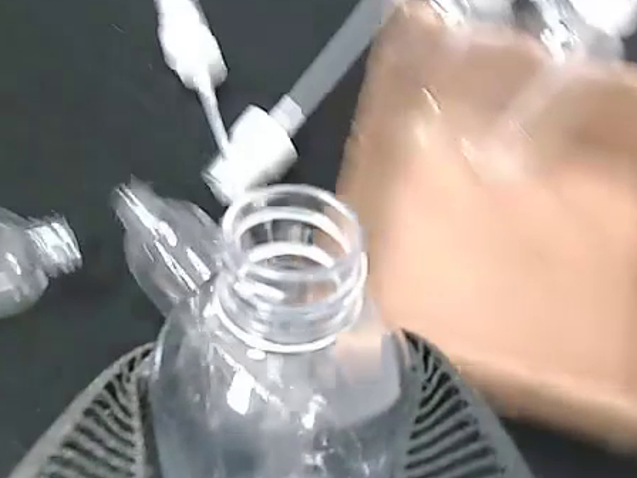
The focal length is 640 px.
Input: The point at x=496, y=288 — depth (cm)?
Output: 31.4 centimetres
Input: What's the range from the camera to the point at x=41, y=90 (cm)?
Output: 32.3 centimetres
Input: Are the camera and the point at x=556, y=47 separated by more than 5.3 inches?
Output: yep
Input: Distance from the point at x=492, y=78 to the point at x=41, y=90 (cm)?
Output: 22.2 centimetres
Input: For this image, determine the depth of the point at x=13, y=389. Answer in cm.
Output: 27.3 centimetres
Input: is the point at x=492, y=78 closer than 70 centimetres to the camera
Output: yep
